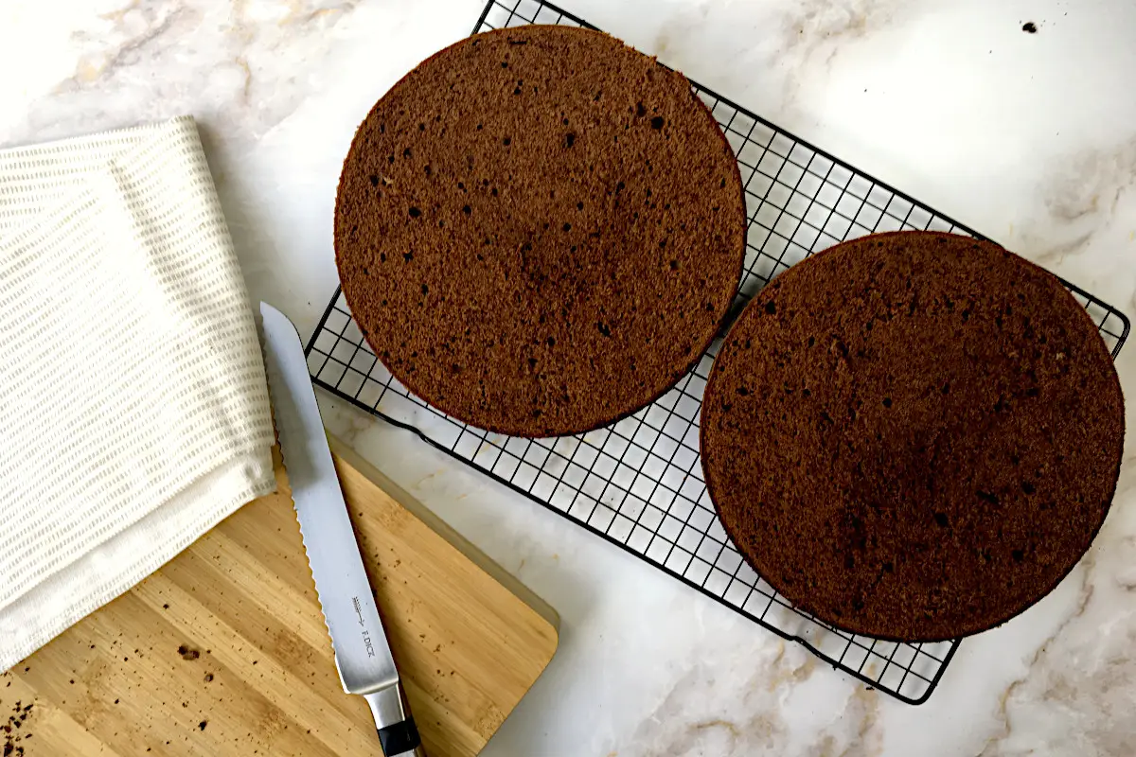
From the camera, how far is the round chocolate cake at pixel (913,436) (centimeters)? approximately 57.2 centimeters
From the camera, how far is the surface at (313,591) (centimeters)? approximately 61.2 centimeters
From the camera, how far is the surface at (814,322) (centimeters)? approximately 57.7 centimeters
